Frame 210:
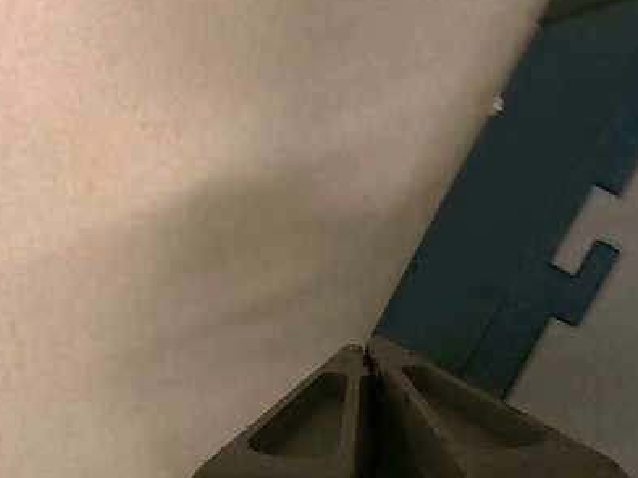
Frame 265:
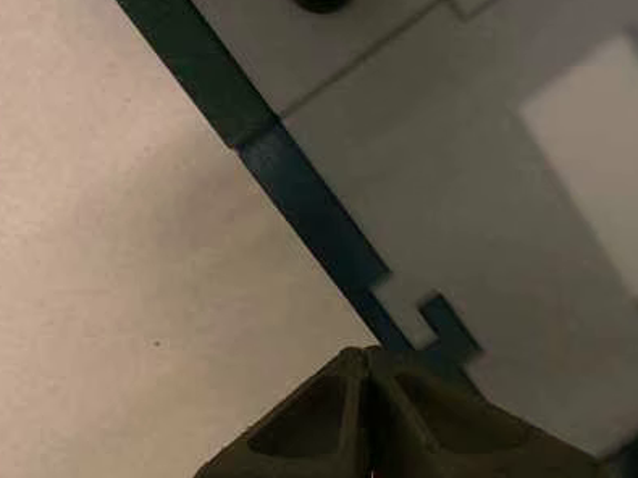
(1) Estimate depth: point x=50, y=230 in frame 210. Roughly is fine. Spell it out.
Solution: one hundred eighty-three millimetres
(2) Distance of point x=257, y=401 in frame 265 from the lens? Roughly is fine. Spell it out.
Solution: two hundred eighteen millimetres
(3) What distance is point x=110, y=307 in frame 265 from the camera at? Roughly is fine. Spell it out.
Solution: two hundred six millimetres
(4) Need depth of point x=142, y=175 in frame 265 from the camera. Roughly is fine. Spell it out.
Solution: one hundred ninety-seven millimetres
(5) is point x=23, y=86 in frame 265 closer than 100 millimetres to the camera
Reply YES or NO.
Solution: NO
